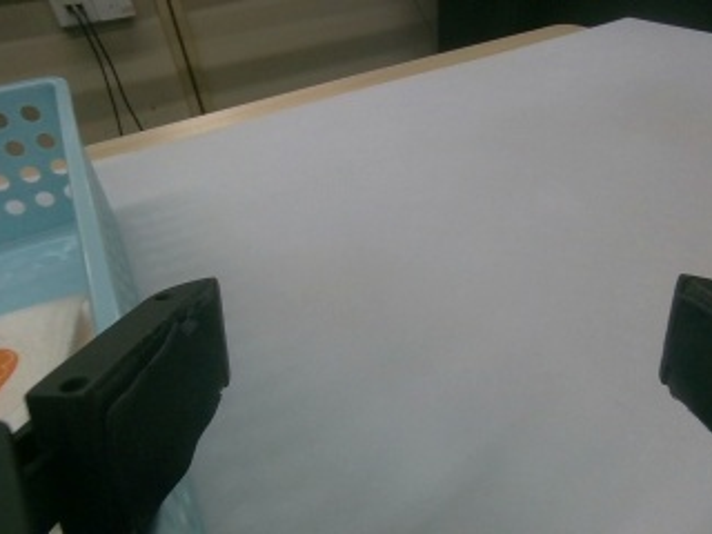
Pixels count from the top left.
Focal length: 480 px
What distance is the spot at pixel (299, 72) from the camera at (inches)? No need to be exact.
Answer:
approximately 62 inches
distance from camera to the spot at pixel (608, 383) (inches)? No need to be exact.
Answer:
approximately 7 inches
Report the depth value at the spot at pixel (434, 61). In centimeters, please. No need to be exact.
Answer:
approximately 58 centimeters
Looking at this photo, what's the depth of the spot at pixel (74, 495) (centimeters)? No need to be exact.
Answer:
approximately 6 centimeters
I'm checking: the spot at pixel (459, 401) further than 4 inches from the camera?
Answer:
yes
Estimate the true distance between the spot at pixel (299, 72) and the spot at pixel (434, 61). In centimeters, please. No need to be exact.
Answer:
approximately 110 centimeters
